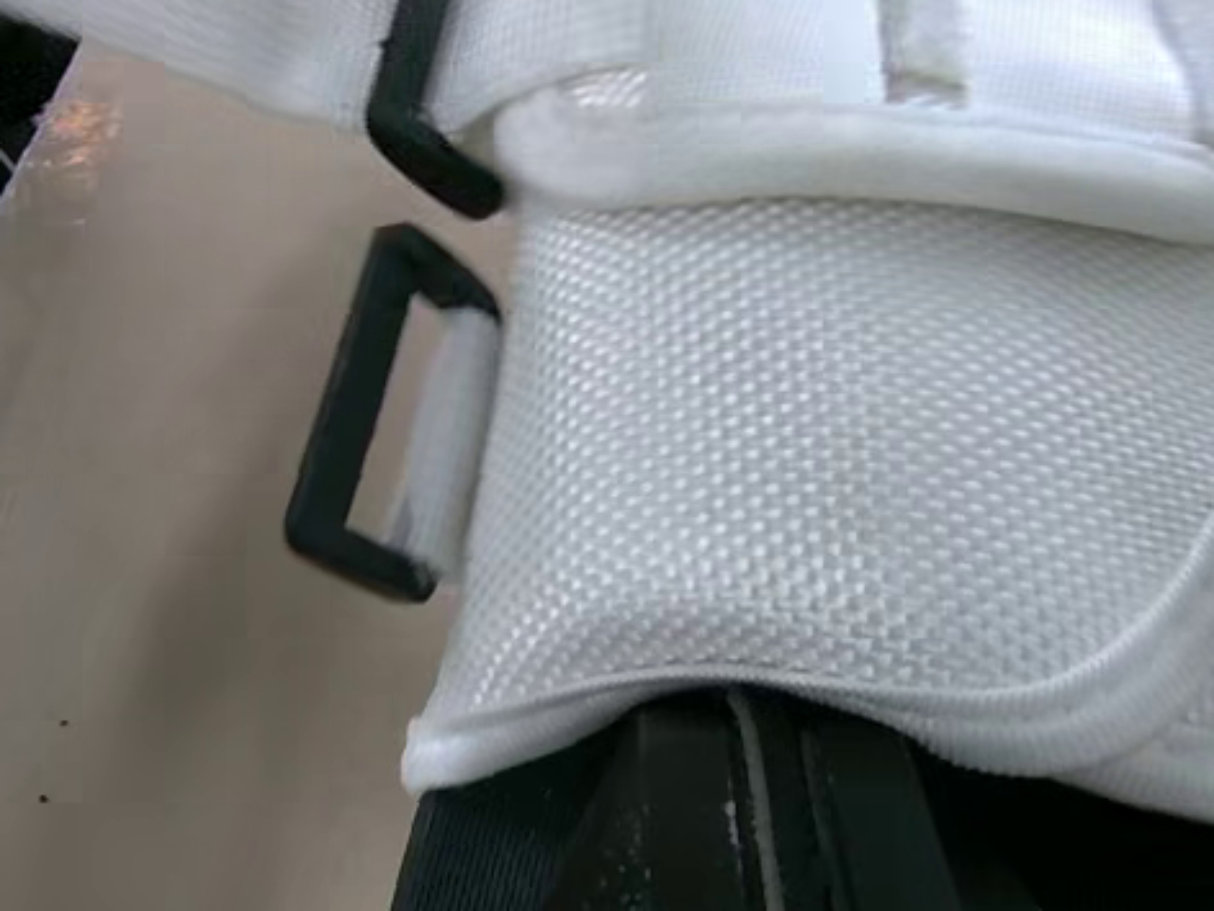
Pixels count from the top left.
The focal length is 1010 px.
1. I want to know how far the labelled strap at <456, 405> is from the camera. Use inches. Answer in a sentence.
It's about 3.5 in away.
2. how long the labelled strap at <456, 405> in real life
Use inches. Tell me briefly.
around 0.9 in
